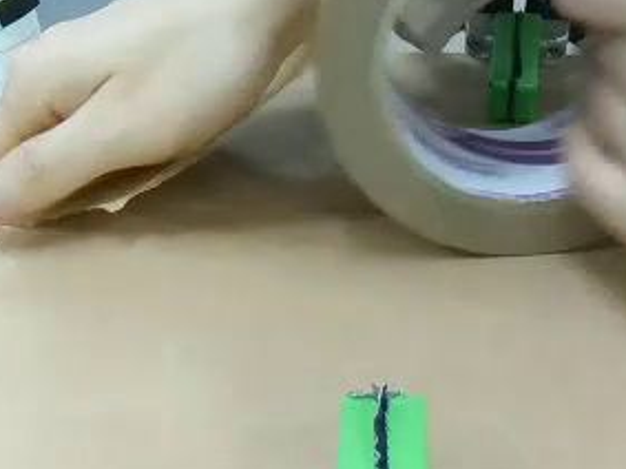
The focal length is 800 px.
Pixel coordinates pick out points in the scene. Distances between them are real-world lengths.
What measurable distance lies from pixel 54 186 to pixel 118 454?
97mm

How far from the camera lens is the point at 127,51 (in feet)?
0.78

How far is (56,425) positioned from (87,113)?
98 millimetres

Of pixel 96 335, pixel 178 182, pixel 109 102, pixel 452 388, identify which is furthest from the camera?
pixel 178 182

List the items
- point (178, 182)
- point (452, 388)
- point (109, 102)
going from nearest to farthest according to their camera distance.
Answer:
point (452, 388) → point (109, 102) → point (178, 182)

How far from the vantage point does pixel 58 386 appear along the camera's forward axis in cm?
19.7

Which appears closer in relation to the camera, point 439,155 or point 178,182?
point 439,155

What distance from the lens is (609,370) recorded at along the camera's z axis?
0.18 metres

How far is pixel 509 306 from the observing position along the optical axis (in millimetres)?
204

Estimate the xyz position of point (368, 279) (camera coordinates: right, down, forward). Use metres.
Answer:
(0.015, 0.012, 0.219)

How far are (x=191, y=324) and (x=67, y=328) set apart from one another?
36 mm

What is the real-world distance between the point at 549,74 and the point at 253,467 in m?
0.21

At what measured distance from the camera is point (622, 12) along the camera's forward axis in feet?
0.59

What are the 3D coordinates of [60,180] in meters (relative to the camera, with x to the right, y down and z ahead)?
(-0.077, -0.016, 0.239)

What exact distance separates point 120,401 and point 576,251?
132 millimetres

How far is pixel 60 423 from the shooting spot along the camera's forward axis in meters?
0.19

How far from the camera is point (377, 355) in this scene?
195 mm

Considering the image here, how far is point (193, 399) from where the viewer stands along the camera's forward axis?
18.9cm

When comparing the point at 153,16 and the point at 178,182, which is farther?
the point at 178,182

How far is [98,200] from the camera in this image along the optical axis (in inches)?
10.18

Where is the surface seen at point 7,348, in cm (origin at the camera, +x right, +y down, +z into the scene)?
(-8.5, 3.2, 21.1)

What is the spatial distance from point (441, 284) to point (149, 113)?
9.9 cm
